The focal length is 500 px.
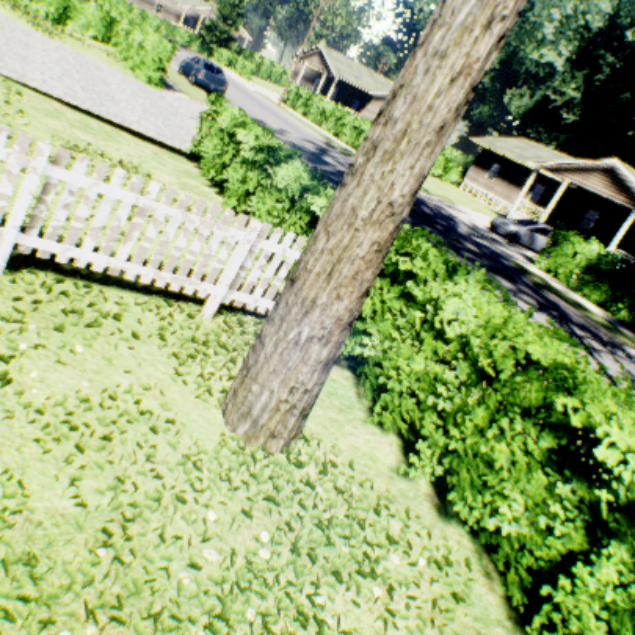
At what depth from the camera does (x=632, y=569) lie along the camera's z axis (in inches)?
164

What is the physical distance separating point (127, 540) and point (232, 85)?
138 ft

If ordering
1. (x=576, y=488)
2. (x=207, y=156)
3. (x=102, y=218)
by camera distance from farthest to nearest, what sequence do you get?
(x=207, y=156) > (x=102, y=218) > (x=576, y=488)

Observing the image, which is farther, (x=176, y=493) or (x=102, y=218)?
(x=102, y=218)

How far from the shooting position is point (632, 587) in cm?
406

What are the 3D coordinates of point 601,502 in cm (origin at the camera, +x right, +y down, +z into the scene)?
(213, 135, 410)

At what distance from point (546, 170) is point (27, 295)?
36199 millimetres

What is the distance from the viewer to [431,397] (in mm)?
5515

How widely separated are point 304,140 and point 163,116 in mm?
13242

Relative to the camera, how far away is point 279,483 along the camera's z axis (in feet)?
15.7

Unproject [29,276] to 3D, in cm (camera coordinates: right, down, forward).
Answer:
(-317, -47, 540)

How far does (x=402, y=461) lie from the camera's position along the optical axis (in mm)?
6035

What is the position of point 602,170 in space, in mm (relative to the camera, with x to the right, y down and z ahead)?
(18039, -9494, 31242)

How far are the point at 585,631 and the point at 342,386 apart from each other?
3.44 metres

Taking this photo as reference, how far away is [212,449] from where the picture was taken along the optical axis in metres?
4.75

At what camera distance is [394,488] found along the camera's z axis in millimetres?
5578

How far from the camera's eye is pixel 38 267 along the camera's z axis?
5.64 meters

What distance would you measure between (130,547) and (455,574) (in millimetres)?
2949

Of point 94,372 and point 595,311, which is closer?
point 94,372

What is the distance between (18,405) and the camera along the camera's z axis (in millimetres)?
4060

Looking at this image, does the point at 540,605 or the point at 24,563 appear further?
the point at 540,605

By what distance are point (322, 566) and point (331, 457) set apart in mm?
1314

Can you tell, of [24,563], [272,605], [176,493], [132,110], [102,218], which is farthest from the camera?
[132,110]
